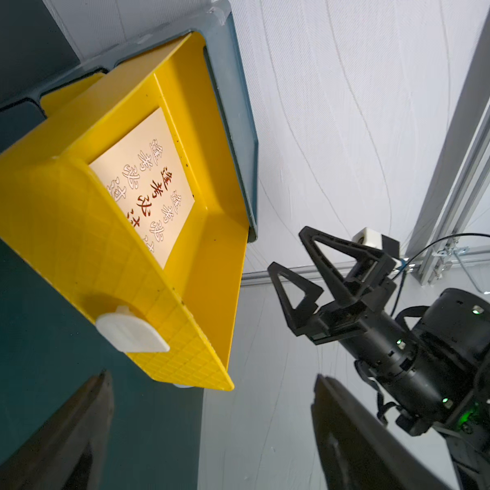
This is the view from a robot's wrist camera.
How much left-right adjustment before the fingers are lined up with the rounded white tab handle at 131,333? 4.2 cm to the left
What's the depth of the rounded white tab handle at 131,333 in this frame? 14.0 cm
